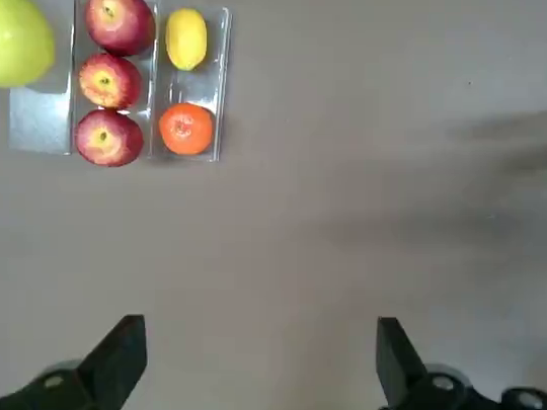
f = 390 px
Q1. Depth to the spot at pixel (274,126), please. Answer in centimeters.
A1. Roughly 62.3 centimeters from the viewpoint.

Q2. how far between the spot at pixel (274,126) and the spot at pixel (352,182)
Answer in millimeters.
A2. Around 156 millimeters, point to point.

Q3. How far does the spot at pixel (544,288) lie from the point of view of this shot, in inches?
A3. Approximately 26.0 inches.

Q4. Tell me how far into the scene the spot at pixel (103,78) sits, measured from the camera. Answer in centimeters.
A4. 48.2 centimeters or so.

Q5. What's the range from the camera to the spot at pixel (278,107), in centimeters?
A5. Looks like 61.7 centimeters.

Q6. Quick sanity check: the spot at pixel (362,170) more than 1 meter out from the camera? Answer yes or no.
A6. no

